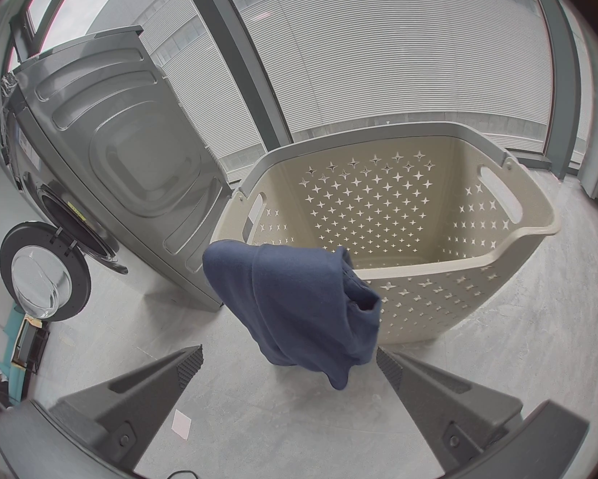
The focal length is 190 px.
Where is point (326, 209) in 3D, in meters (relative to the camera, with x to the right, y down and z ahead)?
(0.061, -0.066, 0.415)

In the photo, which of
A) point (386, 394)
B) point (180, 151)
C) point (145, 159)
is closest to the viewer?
point (386, 394)

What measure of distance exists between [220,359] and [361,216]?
53.1cm

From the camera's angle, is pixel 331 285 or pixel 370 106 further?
pixel 370 106

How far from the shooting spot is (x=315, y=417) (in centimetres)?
29.4

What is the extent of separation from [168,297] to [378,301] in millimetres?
676

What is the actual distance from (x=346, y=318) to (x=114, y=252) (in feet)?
1.790

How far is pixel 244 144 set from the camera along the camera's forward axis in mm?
919

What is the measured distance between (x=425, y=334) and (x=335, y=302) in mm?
301

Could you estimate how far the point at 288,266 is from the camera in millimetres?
146

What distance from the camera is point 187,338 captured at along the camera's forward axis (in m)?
0.515

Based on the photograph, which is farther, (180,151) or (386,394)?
(180,151)

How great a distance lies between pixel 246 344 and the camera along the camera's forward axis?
455 mm

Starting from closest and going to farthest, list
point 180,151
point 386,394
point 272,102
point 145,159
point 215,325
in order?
point 386,394, point 145,159, point 180,151, point 215,325, point 272,102

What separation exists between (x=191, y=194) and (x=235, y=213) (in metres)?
0.316

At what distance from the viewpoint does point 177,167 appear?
42.2 cm

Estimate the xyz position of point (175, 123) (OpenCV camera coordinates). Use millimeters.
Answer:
(-329, -327, 407)

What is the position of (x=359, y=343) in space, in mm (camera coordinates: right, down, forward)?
(64, 104, 170)

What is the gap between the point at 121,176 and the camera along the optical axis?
0.925 feet

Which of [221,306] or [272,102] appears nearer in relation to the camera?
[221,306]

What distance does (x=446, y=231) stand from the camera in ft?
1.130

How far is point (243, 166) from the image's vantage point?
1.043 m

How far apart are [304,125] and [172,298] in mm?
911
